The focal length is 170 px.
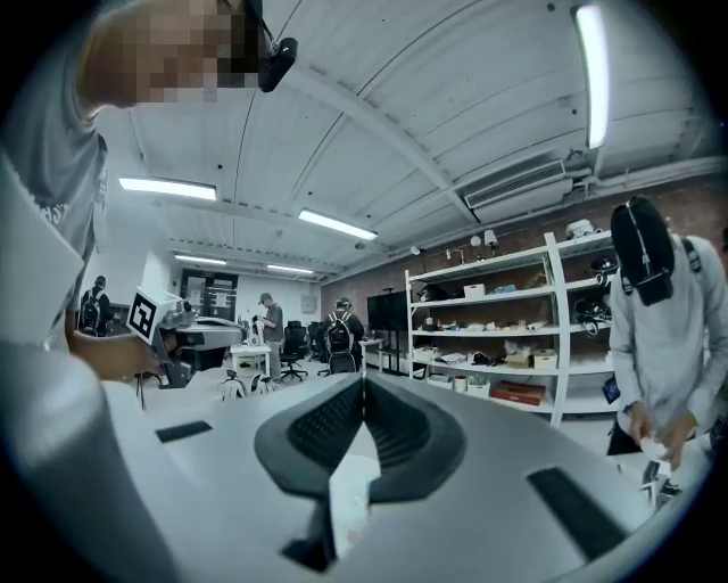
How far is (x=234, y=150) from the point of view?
4.156ft

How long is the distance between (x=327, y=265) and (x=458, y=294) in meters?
4.11

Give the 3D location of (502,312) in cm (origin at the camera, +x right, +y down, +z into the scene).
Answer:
(195.5, 31.7, 204.4)

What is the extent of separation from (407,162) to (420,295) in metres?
1.80

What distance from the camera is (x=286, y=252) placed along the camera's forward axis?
435.7 cm

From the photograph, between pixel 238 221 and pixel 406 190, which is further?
pixel 238 221

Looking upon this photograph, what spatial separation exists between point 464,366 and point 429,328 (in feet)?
2.23

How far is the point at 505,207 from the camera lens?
1.77 metres

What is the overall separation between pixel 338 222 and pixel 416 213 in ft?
4.36

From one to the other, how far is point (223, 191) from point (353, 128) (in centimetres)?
193.8

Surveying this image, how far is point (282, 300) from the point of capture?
19.050 feet

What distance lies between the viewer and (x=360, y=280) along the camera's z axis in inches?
195.52

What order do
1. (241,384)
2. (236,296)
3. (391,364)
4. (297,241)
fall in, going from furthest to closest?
(236,296), (297,241), (391,364), (241,384)

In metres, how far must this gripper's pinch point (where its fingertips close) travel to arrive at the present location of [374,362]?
4.31

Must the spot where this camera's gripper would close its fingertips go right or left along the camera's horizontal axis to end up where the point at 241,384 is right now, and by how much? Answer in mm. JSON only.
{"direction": "left", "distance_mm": 1606}

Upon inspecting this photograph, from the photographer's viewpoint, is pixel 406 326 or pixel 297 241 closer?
pixel 406 326

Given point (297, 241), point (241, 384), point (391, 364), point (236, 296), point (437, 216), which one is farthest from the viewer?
point (236, 296)

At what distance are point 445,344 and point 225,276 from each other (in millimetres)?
6616

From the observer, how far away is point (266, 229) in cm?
313.5

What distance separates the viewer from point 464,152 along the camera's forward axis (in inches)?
53.01

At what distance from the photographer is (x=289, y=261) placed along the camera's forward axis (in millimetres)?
4741

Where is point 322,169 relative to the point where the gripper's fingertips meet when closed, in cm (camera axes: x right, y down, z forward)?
(-44.1, -141.1, 159.6)

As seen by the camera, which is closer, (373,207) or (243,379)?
(373,207)

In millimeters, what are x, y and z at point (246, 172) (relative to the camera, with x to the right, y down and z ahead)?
(-1373, -1389, 1601)

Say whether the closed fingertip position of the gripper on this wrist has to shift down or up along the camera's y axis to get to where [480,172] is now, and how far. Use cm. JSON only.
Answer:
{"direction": "up", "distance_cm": 132.3}

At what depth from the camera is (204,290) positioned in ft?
14.95

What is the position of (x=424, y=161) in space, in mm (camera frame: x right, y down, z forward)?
(595, -1227, 1385)
